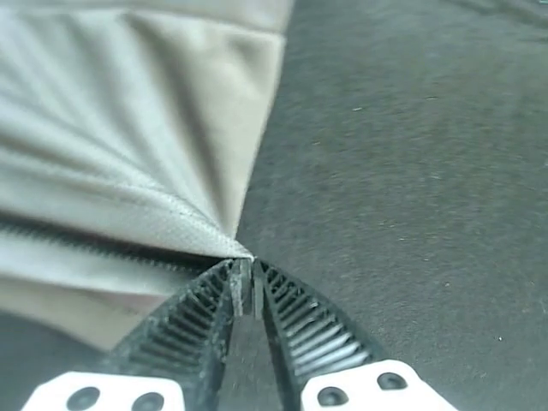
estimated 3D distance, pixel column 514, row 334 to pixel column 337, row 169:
6.6 inches.
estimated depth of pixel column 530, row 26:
7.4 inches.
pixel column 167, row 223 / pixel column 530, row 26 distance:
7.7 inches.
